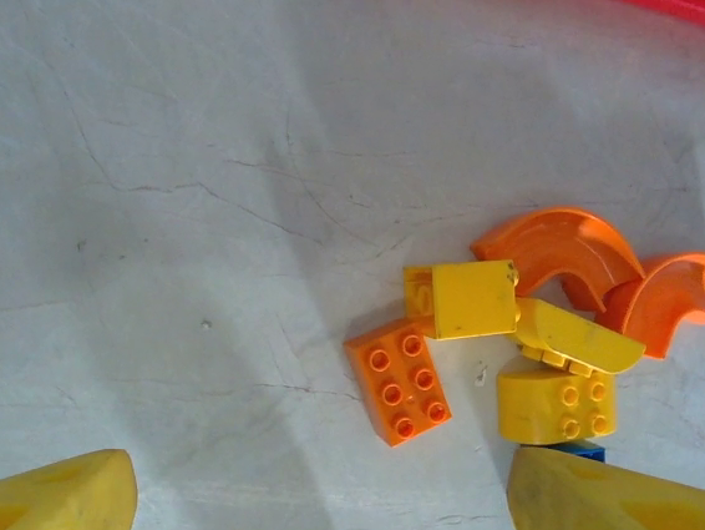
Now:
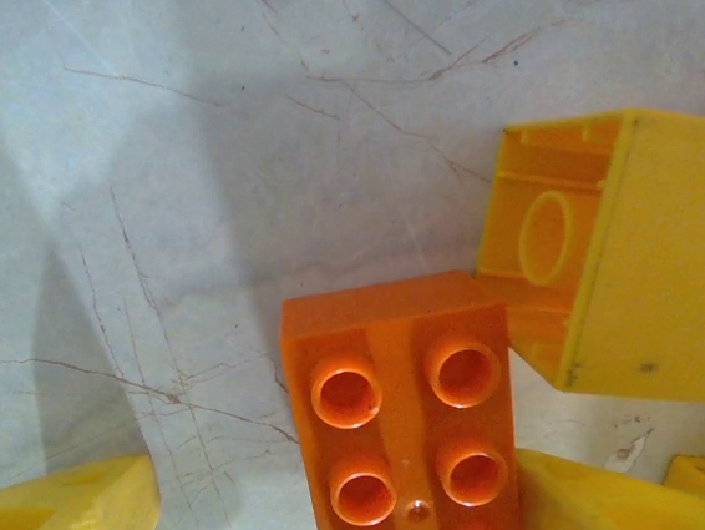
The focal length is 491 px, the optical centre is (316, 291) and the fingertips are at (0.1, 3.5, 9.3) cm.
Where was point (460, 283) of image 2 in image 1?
[403, 321]
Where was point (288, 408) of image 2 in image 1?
[352, 382]
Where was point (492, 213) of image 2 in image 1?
[407, 296]
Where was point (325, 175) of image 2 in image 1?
[349, 294]
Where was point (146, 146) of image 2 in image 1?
[287, 296]
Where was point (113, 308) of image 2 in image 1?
[281, 358]
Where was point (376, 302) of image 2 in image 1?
[378, 332]
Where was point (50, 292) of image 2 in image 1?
[256, 356]
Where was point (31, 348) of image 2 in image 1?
[251, 380]
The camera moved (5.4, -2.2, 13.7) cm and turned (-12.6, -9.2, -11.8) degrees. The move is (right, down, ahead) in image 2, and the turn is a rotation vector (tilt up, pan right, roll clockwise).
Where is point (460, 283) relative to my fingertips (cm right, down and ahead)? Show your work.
In image 1: (403, 321)
Lens distortion: small
Corrected for the turn = (403, 321) rotated by (12.6, 9.2, 11.8) degrees = (491, 238)
Shift in y = 238 − 283 = -45 px
Pixels from centre = 238 − 291 = -53 px
Depth = (focal length × move down − pixels from centre × move ahead) / shift = (491 × (-2.2) − (-53) × 13.7) / (-45) = (-1080.2 − (-726.1)) / (-45) = -354.1 / (-45) = 7.9 cm
Right of the camera = (x − centre x) × depth / focal length = (460 − 316) × 7.9 / 491 = 2.3 cm
Down from the camera = (y − centre y) × depth / focal length = (283 − 291) × 7.9 / 491 = -0.1 cm
From the fingertips = (right, down, depth) − fingertips = (2.3, -0.1, 7.9) − (0.1, 3.5, 9.3) = (2.2, -3.6, -1.4) cm
Between the fingers? no
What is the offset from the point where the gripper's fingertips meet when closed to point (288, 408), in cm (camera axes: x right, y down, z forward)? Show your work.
In image 1: (352, 382)
Lens distortion: small
Corrected for the turn = (352, 382) rotated by (12.6, 9.2, 11.8) degrees = (423, 288)
Shift in x = 423 − 288 = 135 px
Pixels from centre = 423 − 316 = 107 px
Depth = (focal length × move right − pixels from centre × move ahead) / shift = (491 × 5.4 − 107 × 13.7) / 135 = (2651.4 − 1465.9) / 135 = 1185.5 / 135 = 8.8 cm
Right of the camera = (x − centre x) × depth / focal length = (288 − 316) × 8.8 / 491 = -0.5 cm
Down from the camera = (y − centre y) × depth / focal length = (408 − 291) × 8.8 / 491 = 2.1 cm
From the fingertips = (right, down, depth) − fingertips = (-0.5, 2.1, 8.8) − (0.1, 3.5, 9.3) = (-0.6, -1.4, -0.5) cm
Between the fingers? maybe
